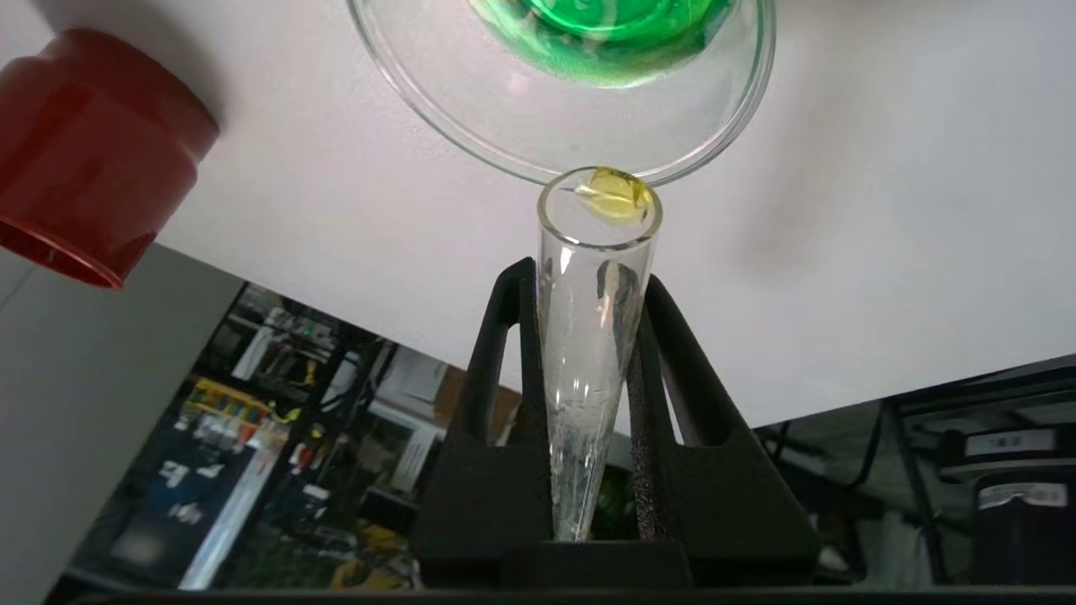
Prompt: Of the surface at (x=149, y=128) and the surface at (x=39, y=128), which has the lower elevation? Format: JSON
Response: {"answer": "surface at (x=149, y=128)"}

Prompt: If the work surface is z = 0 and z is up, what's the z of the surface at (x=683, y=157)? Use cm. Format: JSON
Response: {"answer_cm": 3.9}

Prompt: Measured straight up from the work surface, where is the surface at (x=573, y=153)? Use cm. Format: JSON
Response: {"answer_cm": 3.3}

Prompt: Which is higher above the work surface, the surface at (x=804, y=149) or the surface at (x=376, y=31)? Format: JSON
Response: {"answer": "surface at (x=376, y=31)"}

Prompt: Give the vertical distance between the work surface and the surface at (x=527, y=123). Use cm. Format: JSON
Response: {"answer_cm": 2.9}

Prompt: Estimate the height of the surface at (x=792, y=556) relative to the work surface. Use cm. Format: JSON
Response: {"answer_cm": 12.1}

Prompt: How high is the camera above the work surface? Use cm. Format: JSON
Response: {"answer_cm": 13.2}

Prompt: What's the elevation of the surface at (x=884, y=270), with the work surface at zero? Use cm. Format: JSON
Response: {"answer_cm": 0.0}

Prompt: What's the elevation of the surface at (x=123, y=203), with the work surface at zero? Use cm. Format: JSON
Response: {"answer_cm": 6.4}

